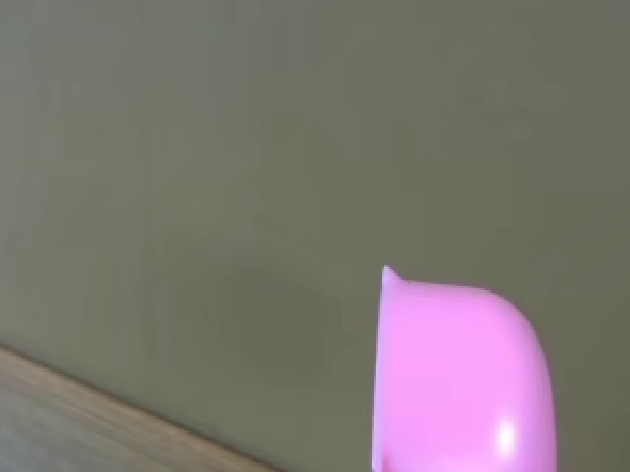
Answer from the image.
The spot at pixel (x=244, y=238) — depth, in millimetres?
405

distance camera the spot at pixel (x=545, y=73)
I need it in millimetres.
286

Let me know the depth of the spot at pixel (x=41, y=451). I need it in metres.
0.492

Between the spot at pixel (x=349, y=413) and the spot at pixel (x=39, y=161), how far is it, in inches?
9.8

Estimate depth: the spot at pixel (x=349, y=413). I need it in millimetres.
438

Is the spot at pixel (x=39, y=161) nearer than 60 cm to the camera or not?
yes

